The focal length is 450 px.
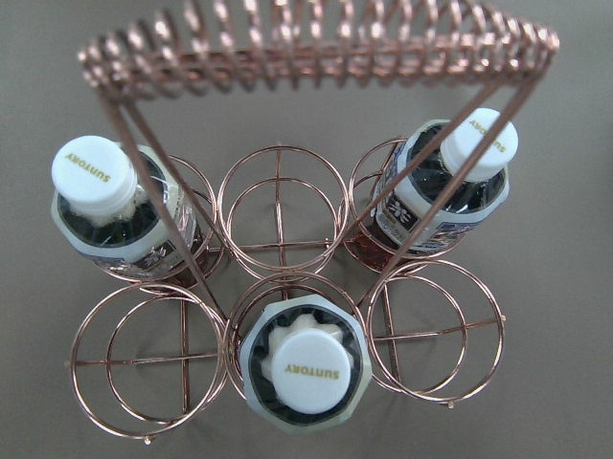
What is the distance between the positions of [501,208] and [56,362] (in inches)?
16.51

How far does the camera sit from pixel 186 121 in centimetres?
43.4

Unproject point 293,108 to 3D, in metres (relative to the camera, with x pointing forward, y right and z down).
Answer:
(0.448, -0.013, -0.124)

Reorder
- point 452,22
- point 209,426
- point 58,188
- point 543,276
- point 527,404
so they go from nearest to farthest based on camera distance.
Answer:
1. point 452,22
2. point 58,188
3. point 209,426
4. point 527,404
5. point 543,276

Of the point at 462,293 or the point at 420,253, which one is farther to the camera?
the point at 462,293

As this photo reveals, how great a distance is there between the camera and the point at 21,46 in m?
0.444

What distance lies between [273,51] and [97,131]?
1.247ft

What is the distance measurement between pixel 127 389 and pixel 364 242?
0.225 meters

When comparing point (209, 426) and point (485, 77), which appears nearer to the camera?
point (485, 77)

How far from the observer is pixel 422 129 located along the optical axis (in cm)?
24.9

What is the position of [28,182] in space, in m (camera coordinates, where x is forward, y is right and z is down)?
(0.404, -0.253, -0.046)

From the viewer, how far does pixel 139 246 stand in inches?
8.60

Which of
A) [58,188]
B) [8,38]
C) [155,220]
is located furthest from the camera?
[8,38]

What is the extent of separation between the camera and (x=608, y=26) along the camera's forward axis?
0.511 meters

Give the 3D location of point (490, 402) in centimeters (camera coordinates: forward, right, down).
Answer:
(37.8, 15.6, 14.5)

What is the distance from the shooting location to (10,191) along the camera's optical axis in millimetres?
400

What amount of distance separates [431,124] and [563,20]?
389mm

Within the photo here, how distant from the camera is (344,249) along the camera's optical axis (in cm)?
41.0

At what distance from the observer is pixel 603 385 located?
38.9 centimetres

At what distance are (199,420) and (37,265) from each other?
0.630 feet

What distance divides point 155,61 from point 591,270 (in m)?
0.450

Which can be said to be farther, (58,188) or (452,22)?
(58,188)

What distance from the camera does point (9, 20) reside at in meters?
0.452
